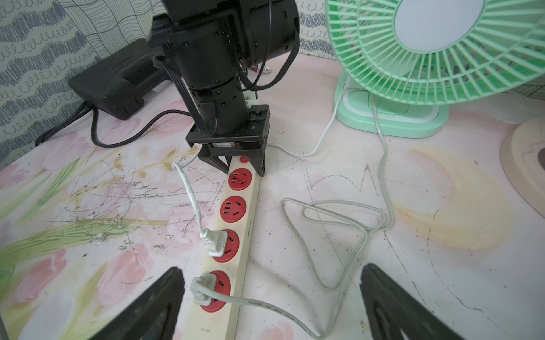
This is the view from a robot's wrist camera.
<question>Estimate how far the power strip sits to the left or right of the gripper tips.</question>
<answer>Left by 6.4 centimetres.</answer>
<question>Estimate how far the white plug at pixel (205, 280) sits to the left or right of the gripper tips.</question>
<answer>Left by 6.7 centimetres.</answer>
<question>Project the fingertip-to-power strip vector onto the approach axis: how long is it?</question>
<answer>About 4.3 centimetres.</answer>
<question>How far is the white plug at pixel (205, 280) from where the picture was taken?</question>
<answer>About 19.6 centimetres.</answer>
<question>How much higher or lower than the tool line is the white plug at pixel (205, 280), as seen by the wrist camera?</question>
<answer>Down by 9.7 centimetres.</answer>
